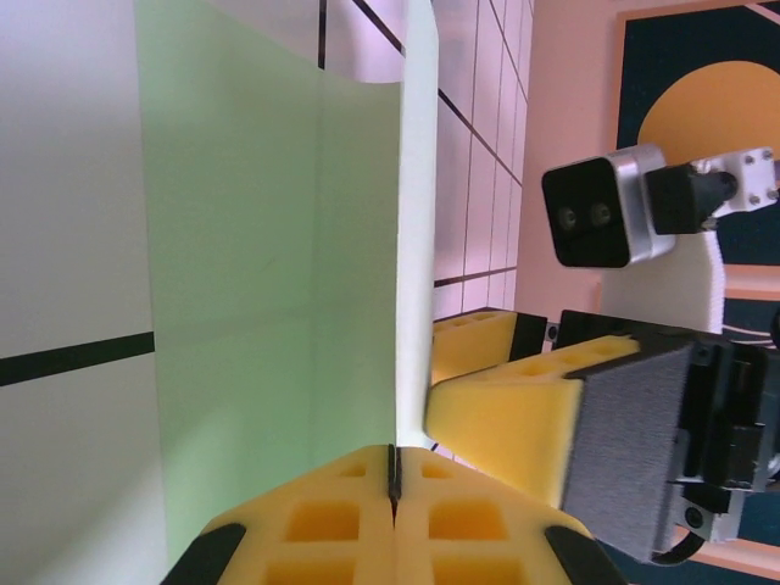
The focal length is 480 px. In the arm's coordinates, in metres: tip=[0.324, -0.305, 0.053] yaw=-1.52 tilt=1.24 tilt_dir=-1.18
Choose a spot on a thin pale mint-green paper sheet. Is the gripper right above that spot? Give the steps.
Thin pale mint-green paper sheet: pixel (272, 152)
Going straight down, the gripper lands at: (212, 436)
Error right in the picture ~ 0.024 m
Error up in the picture ~ 0.066 m
Picture right, in the arm's axes = (cos(yaw), sin(yaw)) = (cos(-1.52), sin(-1.52)) = (0.051, -0.999)
Picture up, in the arm's axes = (-sin(yaw), cos(yaw)) = (0.999, 0.051)
Move = error right * picture right + error up * picture up = 0.024 * (0.051, -0.999) + 0.066 * (0.999, 0.051) = (0.067, -0.021) m
Target = tip + move = (0.324, -0.305) + (0.067, -0.021) = (0.391, -0.326) m
Distance to move = sqrt(0.067**2 + (-0.021)**2) = 0.070 m
Lined up (within 0.02 m)? 0.070 >= 0.02, so no
